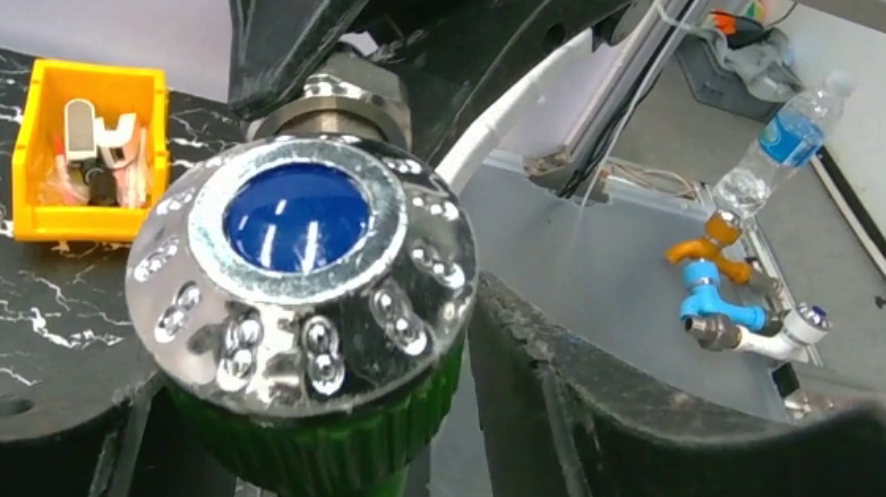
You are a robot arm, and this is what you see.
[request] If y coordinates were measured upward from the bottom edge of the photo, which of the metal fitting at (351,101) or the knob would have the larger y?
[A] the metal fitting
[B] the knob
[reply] [A]
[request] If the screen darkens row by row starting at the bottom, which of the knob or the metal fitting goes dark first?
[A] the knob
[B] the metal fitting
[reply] [A]
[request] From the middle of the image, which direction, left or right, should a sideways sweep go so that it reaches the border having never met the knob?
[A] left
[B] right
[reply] [B]
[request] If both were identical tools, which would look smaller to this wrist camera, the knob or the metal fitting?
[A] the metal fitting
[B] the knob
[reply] [A]
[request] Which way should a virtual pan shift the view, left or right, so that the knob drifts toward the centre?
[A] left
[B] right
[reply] [A]
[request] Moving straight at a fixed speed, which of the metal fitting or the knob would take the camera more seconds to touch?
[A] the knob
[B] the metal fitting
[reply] [B]
